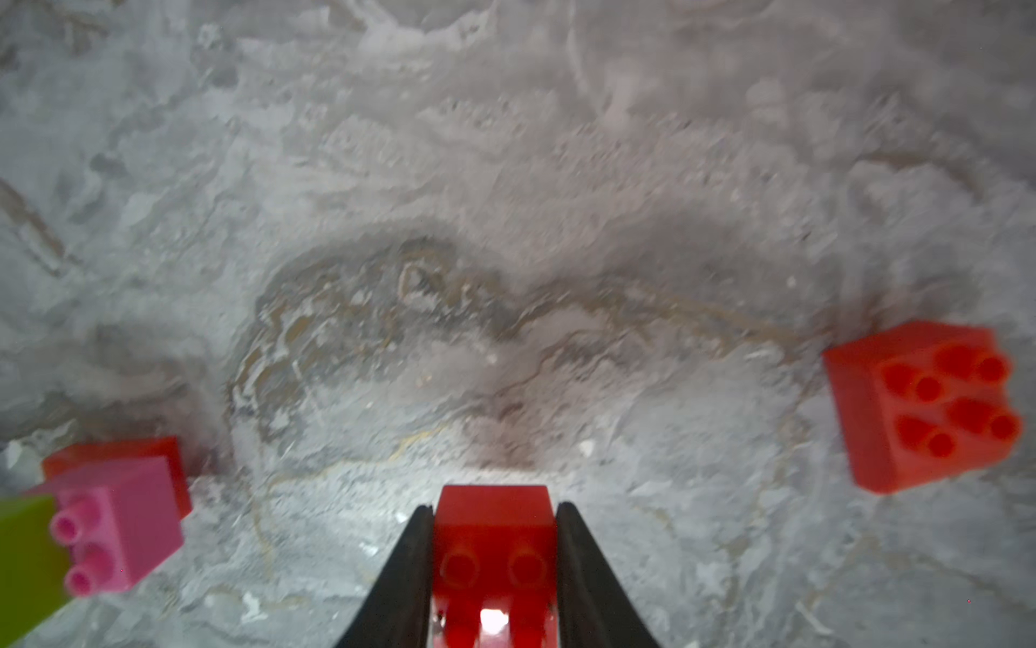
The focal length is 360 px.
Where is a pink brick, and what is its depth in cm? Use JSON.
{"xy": [116, 520], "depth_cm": 11.6}
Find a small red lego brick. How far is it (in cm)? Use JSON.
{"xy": [919, 408], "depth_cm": 10.6}
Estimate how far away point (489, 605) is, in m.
0.08
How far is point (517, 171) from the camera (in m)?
0.13
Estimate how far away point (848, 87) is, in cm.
11.6
